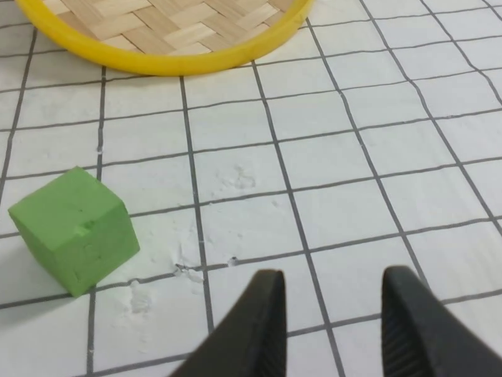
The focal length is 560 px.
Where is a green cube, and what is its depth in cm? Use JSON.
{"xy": [70, 217], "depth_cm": 23.2}
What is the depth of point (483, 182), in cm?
30.1
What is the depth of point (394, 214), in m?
0.284
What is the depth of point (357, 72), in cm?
37.3
